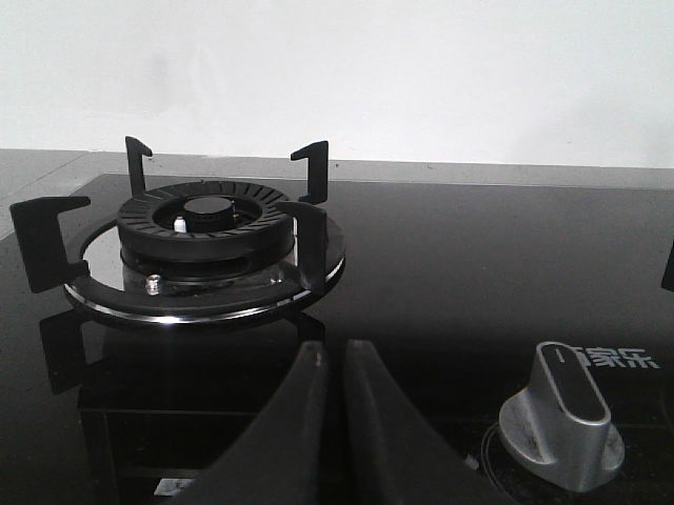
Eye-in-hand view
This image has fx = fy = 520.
Depth-wise, the surface at (164,485) or the surface at (318,98): which comes first?
(A) the surface at (318,98) (B) the surface at (164,485)
Answer: (B) the surface at (164,485)
Which one is closer to the lens, the surface at (231,267) or the surface at (225,165), in this image?
(A) the surface at (231,267) (B) the surface at (225,165)
Answer: (A) the surface at (231,267)
Next, the distance between the surface at (399,40) and the surface at (160,159).
(A) 14.6 centimeters (B) 29.1 centimeters
Answer: (B) 29.1 centimeters
Report the point-to-point distance between the surface at (231,267) and the surface at (271,63).
(A) 62.4 centimeters (B) 32.7 centimeters
Answer: (B) 32.7 centimeters
Distance of the surface at (225,165) relative to the surface at (318,98)?
(A) 6.4 centimeters (B) 12.5 centimeters (C) 24.7 centimeters (D) 48.7 centimeters
Answer: (B) 12.5 centimeters
